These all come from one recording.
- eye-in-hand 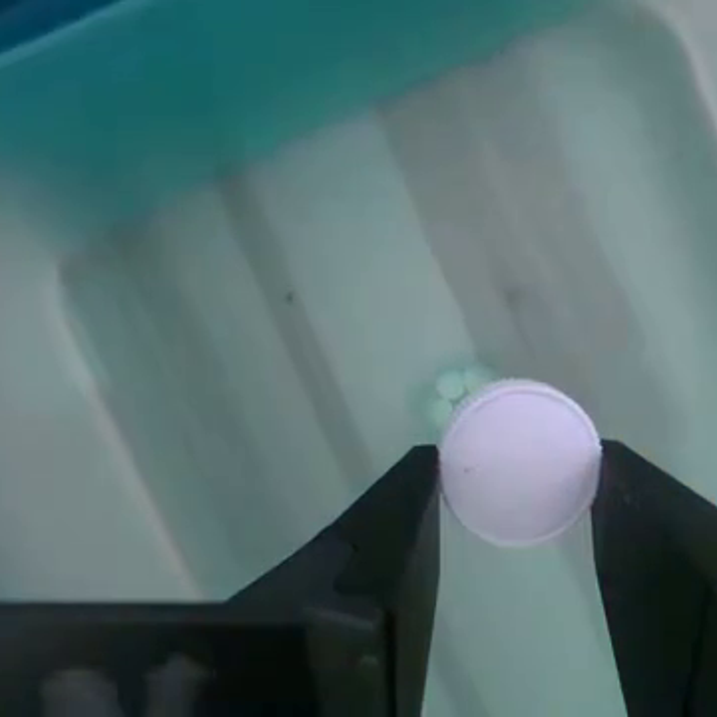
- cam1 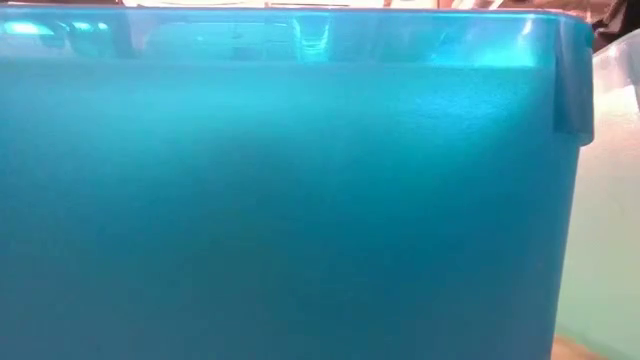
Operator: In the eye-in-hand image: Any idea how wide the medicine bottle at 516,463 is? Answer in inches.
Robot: 1.0 in
